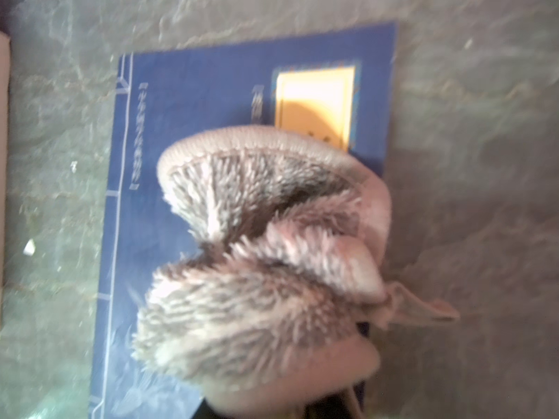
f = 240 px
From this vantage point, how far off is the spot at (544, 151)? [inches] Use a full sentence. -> Seen from the camera, the spot at (544, 151) lies at a depth of 3.5 in.
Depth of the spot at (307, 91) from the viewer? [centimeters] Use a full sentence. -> Relative to the camera, the spot at (307, 91) sits at a depth of 9.8 cm.
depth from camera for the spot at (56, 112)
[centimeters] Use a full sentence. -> Seen from the camera, the spot at (56, 112) lies at a depth of 14.5 cm.
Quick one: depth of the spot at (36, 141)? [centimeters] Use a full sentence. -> The camera sees the spot at (36, 141) at a depth of 14.9 cm.
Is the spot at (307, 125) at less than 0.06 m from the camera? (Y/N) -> N
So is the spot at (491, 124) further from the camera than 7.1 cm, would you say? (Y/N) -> Y
